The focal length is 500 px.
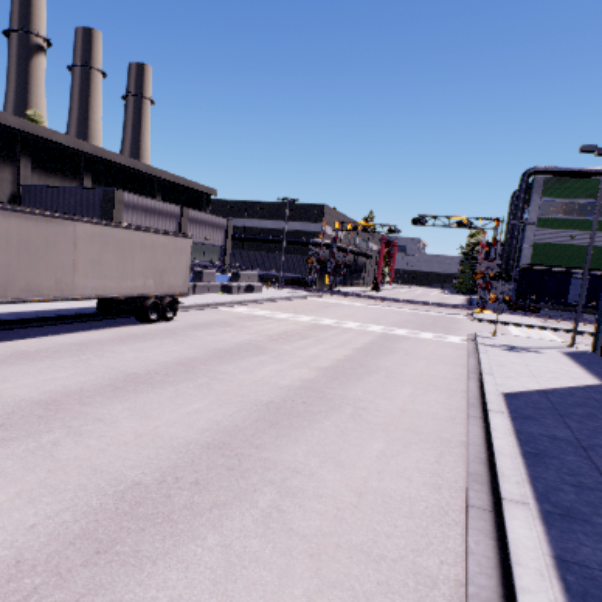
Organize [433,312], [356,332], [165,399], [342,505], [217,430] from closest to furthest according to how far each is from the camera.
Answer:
[342,505], [217,430], [165,399], [356,332], [433,312]

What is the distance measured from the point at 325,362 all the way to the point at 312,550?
1130cm

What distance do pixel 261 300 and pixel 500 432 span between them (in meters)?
29.6

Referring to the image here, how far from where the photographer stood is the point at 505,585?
5.13m

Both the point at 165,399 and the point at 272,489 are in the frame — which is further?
the point at 165,399

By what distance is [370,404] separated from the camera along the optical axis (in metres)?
11.9

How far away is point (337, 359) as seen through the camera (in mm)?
17504

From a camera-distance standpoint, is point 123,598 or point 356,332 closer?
point 123,598

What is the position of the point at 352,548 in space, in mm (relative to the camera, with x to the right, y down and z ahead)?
(575, 2829, 5546)

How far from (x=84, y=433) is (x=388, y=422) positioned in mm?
6110

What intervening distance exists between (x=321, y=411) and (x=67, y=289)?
10.1 metres

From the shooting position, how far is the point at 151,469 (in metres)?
6.87

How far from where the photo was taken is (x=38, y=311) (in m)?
19.4

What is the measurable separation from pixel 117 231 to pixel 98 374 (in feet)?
26.0

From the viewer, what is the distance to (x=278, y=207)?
67.1 metres

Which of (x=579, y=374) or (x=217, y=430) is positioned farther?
(x=579, y=374)

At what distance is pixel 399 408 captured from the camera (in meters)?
11.8

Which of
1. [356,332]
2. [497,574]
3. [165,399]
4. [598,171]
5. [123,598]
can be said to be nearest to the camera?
[123,598]

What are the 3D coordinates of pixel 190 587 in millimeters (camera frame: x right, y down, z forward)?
(-1060, 2728, 4472)

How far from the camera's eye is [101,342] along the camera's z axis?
51.8 ft

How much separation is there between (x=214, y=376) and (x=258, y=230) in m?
56.7

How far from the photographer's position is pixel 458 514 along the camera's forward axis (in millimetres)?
6758

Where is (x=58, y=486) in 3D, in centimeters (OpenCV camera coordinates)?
(-314, 241, 602)
